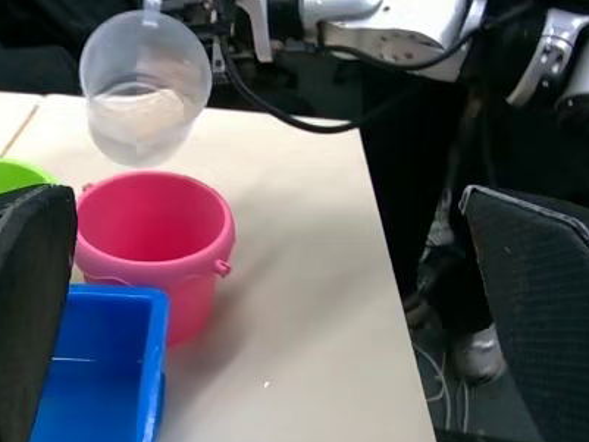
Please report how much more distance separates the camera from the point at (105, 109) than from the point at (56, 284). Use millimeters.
Around 312 mm.
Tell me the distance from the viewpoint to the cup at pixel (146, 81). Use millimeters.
Around 403 mm.
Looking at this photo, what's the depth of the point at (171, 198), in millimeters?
Around 406 mm.
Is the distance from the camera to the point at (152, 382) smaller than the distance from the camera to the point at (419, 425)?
Yes.
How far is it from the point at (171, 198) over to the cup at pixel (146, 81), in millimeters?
Around 85 mm.
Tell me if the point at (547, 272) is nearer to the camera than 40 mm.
No.
